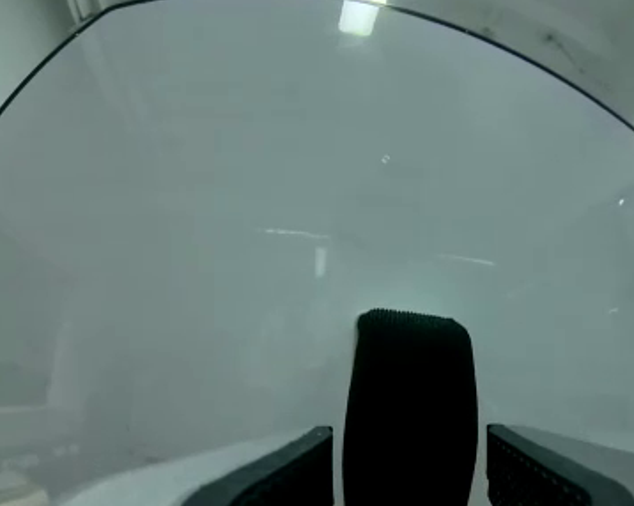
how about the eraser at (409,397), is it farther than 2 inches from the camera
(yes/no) yes
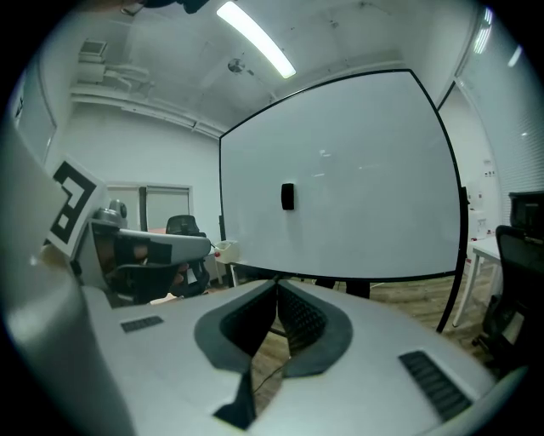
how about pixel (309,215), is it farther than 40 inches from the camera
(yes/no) no
